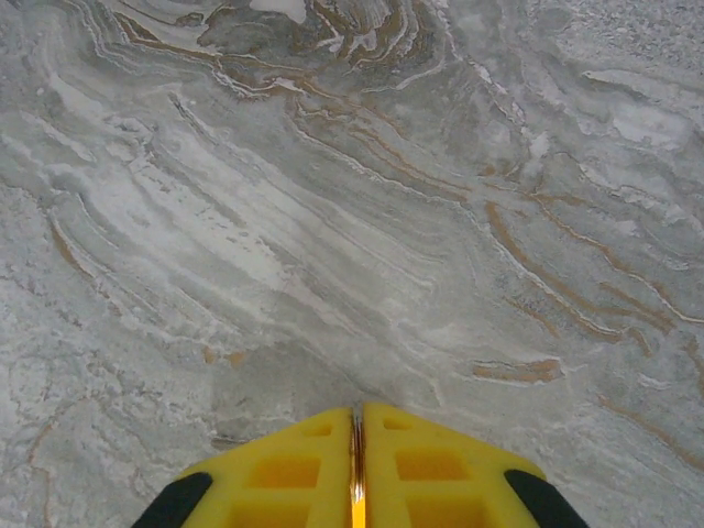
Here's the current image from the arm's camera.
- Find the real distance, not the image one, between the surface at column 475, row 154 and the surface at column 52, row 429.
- 14 cm
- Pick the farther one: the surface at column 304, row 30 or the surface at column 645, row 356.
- the surface at column 304, row 30
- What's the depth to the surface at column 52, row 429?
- 11 cm
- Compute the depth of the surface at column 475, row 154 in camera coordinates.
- 14 cm
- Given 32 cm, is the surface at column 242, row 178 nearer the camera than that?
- yes
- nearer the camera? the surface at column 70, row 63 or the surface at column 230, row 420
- the surface at column 230, row 420
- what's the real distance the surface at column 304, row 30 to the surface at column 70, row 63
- 8 cm
